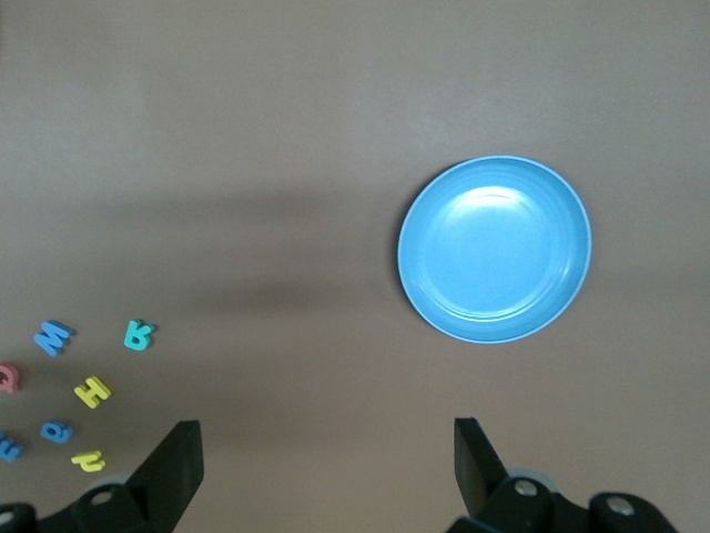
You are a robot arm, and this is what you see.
Pixel (17,331) sits 504 mm from the camera.
Pixel (124,253) sits 477 mm from the camera.
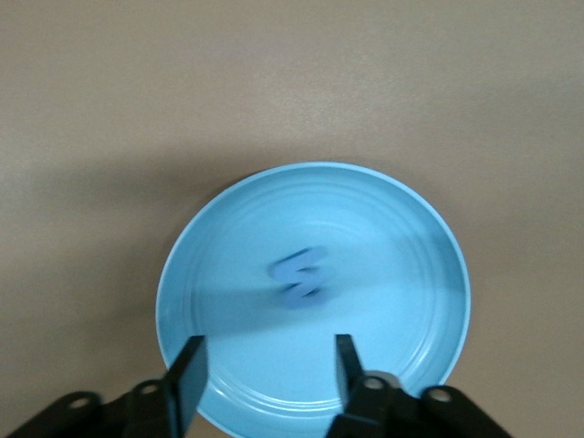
Pixel (39,343) sits 237 mm from the camera.
Pixel (245,107) sits 215 mm from the camera.
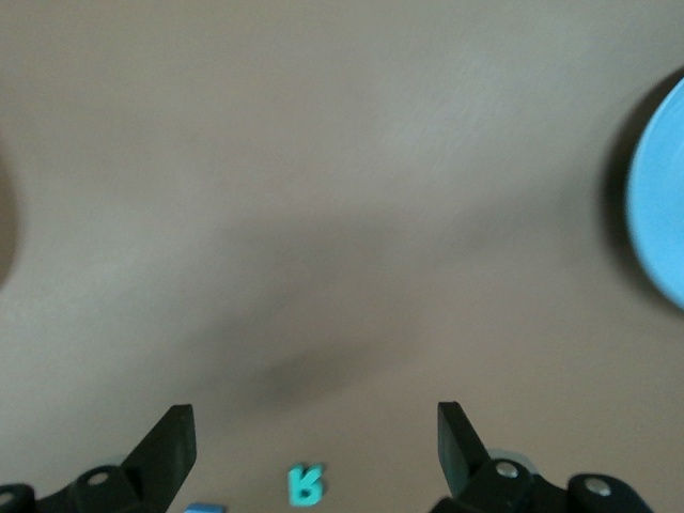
Pixel (89,233) sits 324 mm from the camera.
Pixel (387,62) sits 291 mm from the camera.
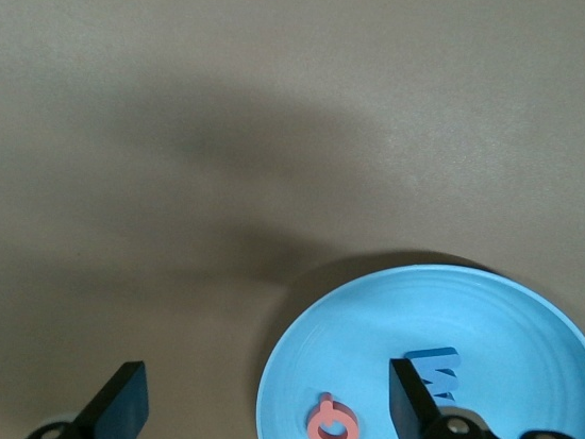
Pixel (470,254) sits 236 mm from the camera.
Pixel (469,192) sits 229 mm from the camera.
